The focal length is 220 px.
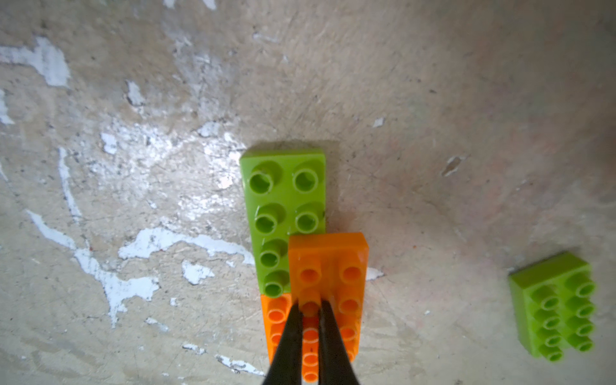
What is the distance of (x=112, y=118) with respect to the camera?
81mm

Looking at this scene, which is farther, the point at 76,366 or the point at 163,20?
the point at 76,366

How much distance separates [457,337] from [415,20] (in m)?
0.166

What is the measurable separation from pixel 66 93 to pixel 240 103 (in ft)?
0.201

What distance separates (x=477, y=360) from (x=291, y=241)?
165mm

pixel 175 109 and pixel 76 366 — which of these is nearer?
pixel 175 109

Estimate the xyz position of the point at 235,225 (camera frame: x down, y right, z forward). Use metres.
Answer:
(0.014, -0.033, 0.100)

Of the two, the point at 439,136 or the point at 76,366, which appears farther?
the point at 76,366

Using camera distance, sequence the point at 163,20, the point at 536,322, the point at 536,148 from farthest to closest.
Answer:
the point at 536,322 → the point at 536,148 → the point at 163,20

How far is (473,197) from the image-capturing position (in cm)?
9.9

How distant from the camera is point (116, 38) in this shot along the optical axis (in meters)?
0.071

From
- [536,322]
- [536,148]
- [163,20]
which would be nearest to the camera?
[163,20]

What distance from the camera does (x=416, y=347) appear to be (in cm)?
14.0

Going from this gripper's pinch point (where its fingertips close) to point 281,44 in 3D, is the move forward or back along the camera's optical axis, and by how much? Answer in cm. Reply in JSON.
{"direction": "back", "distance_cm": 2.2}

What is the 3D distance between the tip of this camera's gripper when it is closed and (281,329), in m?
0.023

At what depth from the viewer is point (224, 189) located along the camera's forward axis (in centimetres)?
9.3

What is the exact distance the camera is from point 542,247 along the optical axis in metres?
0.112

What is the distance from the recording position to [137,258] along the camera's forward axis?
10.5 centimetres

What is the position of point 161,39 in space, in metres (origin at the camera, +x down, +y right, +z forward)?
(-0.047, -0.048, 0.072)

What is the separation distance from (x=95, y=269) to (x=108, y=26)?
0.102m

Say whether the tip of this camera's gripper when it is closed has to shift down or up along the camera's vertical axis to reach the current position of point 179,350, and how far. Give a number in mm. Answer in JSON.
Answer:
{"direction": "down", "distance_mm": 41}

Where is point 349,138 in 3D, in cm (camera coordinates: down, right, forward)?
(-2.0, 1.7, 8.7)

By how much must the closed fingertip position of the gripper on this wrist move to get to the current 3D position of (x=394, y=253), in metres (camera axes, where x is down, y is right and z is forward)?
(-0.021, 0.044, 0.015)

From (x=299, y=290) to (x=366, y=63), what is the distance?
0.085 m

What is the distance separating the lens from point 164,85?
0.077 meters

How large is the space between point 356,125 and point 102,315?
6.40 inches

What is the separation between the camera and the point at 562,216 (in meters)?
0.105
